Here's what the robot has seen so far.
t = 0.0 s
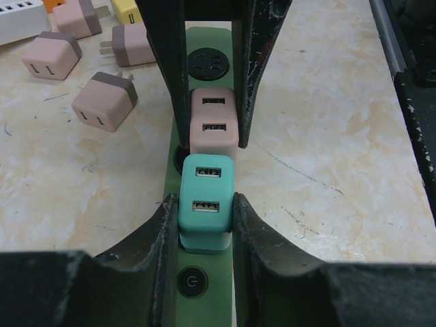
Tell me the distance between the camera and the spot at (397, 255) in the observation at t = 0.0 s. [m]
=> roughly 0.20 m
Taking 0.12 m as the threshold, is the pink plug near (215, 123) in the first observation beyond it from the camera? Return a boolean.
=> true
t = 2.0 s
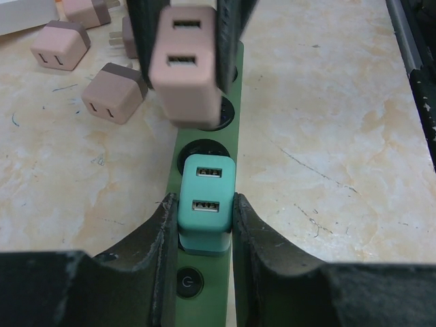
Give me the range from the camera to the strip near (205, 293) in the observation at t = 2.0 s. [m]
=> roughly 0.16 m
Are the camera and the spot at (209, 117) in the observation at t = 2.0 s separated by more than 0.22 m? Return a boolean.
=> false
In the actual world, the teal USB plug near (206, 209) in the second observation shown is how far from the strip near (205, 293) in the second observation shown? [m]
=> roughly 0.05 m
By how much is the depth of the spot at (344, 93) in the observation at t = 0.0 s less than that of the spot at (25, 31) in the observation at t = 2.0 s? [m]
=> 0.05 m
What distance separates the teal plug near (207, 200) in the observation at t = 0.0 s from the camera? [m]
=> roughly 0.14 m
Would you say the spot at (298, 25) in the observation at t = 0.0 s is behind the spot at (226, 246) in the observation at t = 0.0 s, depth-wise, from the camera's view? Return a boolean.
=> true
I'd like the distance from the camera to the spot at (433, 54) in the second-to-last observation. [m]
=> roughly 0.30 m
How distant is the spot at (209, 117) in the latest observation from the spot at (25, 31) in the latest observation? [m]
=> roughly 0.33 m
